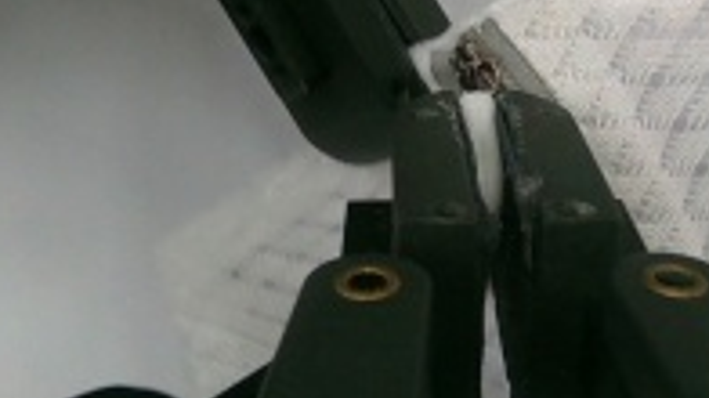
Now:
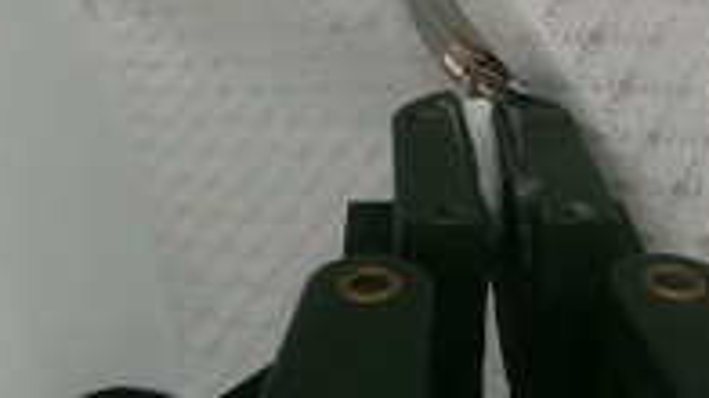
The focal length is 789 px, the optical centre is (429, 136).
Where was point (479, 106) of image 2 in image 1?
moved
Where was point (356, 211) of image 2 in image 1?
on the gripper
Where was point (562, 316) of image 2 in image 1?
on the gripper
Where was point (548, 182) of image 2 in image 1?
on the gripper
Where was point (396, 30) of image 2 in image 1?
out of view
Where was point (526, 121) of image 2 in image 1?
on the gripper
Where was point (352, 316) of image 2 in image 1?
on the gripper
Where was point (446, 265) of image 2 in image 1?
on the gripper
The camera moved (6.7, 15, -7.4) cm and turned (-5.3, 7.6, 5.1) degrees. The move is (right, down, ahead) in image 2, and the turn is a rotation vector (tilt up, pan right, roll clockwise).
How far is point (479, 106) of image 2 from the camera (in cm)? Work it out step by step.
In image 1: it moved, so can't triangulate
Depth ≈ 9.9 cm
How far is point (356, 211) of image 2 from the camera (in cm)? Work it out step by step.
In image 1: it moves with the camera, so can't triangulate
Depth ≈ 9.0 cm
